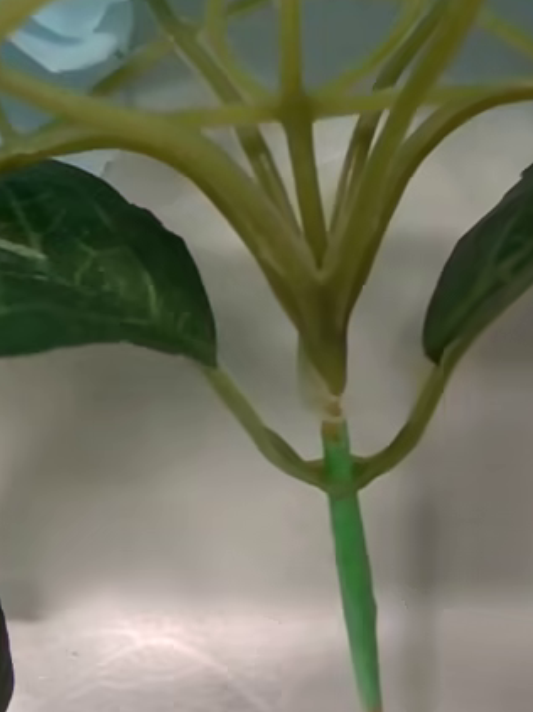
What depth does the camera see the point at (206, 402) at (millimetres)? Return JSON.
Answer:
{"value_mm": 109}
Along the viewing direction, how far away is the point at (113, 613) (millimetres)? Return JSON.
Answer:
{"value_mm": 120}
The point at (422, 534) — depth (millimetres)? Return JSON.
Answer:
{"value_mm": 115}
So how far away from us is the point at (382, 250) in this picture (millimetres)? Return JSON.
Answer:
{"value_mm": 102}
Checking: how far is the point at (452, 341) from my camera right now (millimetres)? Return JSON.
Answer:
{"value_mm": 101}
